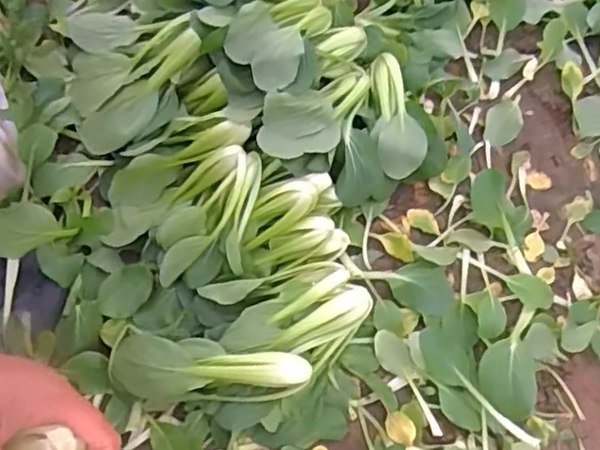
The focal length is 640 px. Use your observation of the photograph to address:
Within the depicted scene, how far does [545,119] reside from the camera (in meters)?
0.846

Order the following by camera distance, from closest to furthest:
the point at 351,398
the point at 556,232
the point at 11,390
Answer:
1. the point at 11,390
2. the point at 351,398
3. the point at 556,232

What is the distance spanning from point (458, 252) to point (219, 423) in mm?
324

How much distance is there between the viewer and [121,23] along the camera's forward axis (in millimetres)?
811

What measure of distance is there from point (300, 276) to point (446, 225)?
0.657 ft

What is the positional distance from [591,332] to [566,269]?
8.5cm

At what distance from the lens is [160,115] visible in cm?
74.5

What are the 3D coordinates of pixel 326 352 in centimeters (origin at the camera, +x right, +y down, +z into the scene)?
(2.8, 13.5, 68.9)

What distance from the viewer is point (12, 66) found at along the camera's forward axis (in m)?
0.804

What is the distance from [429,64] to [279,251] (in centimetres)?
29.7

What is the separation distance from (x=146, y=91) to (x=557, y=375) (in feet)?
1.863

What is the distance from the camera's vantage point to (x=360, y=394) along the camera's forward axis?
0.703 m

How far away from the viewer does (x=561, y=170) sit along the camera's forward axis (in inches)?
32.82

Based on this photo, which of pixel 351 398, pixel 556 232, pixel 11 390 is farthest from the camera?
pixel 556 232

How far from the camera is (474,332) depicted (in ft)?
2.305

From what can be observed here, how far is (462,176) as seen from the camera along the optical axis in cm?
78.1

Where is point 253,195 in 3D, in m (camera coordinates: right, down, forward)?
(-0.050, -0.032, 0.703)

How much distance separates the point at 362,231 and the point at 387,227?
0.030 meters

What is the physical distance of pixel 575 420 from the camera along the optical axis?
71.1 centimetres

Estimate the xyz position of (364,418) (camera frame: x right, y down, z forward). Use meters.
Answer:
(0.068, 0.206, 0.694)

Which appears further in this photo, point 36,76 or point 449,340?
point 36,76

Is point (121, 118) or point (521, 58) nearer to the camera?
point (121, 118)
